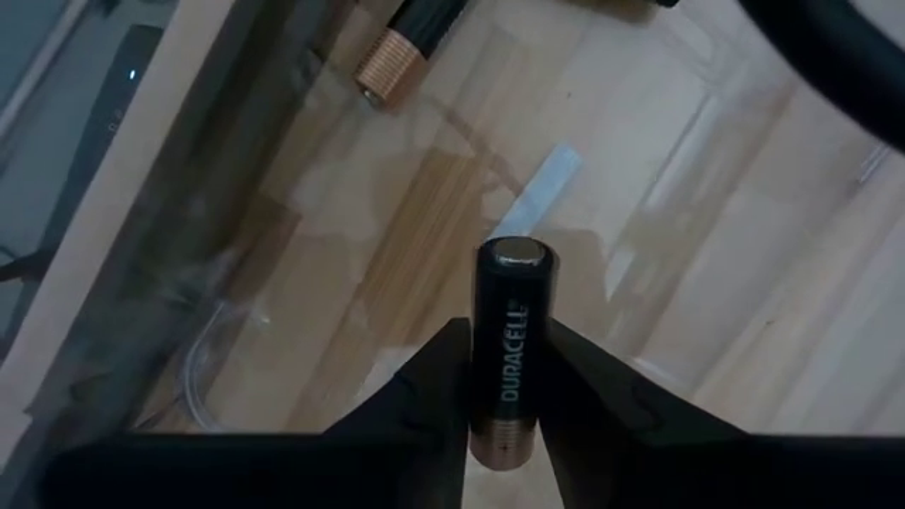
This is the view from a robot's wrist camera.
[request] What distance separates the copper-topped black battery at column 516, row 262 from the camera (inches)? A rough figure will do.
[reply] 3 inches
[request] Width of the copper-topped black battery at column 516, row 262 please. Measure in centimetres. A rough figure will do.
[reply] 1 centimetre
